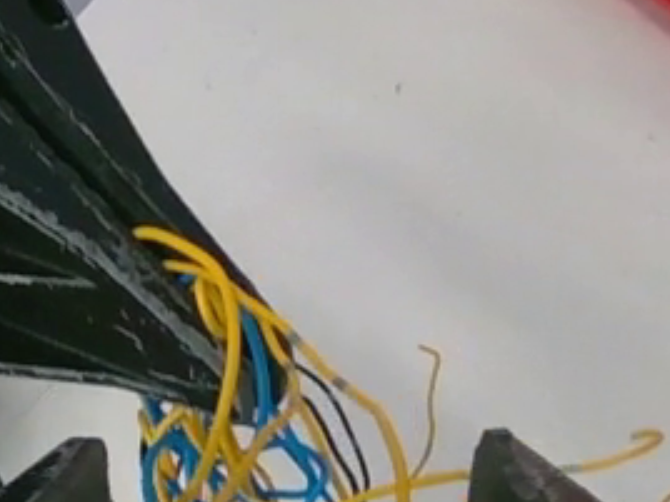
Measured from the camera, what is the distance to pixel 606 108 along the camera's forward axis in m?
0.448

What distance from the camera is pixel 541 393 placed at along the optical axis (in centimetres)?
39.2

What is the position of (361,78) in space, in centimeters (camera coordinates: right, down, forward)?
(1.2, -8.4, 53.8)

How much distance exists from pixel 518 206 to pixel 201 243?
0.272 metres

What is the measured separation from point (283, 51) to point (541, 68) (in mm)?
160

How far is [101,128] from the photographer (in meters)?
0.196

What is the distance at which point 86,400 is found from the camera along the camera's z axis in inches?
20.49

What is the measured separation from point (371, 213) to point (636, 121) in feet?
0.394

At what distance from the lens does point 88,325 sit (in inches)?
7.85

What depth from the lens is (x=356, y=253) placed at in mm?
478

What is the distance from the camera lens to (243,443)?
0.214m

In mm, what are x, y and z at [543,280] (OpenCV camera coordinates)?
(80, 12, 419)

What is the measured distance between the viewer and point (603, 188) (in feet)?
1.402

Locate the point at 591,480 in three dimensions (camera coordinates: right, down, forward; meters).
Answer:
(0.087, 0.078, 0.364)

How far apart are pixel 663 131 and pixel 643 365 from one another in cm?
10.2

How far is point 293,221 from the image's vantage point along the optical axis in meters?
0.511
